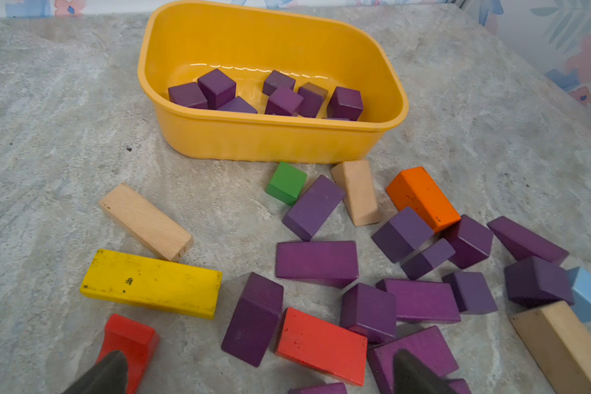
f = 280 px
Prompt: So, the yellow storage bin at pixel (x=199, y=37) or the red block at pixel (x=316, y=344), which would you say is closer to the gripper's fingertips?
Response: the red block

Prompt: Estimate from the photo: is the purple brick at pixel (x=254, y=323) within 0.19 m of the gripper's fingertips in a straight line?
Response: yep

